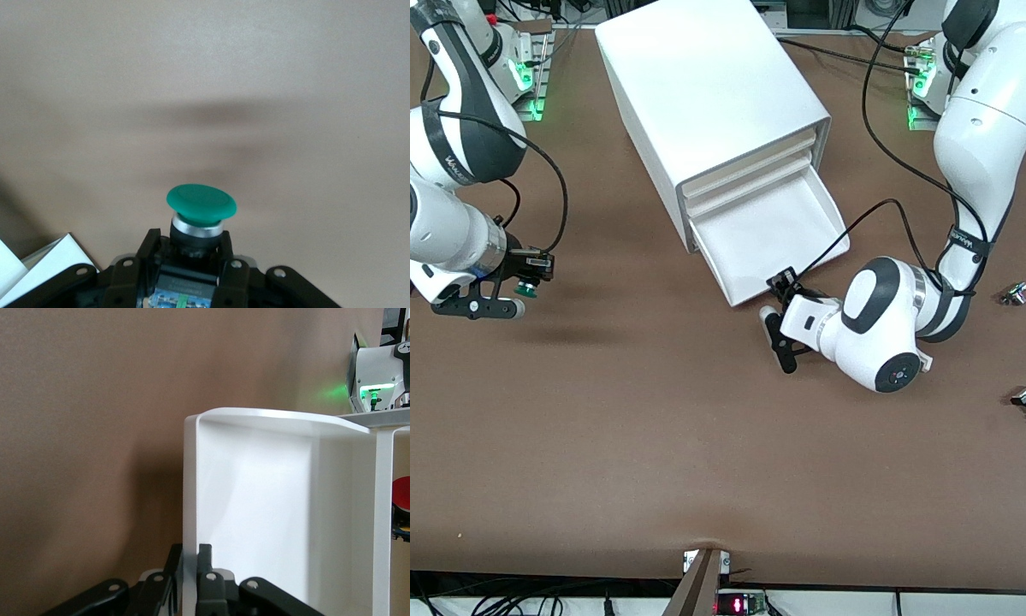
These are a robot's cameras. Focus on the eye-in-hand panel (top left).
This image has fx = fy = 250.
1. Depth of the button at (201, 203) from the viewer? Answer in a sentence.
The camera is 0.140 metres from the button at (201, 203).
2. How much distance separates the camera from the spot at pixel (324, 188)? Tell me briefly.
Estimated at 0.342 metres.
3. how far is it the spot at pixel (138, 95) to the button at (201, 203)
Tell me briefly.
Roughly 0.226 metres.
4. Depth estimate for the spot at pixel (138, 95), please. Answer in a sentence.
The depth is 0.321 metres.
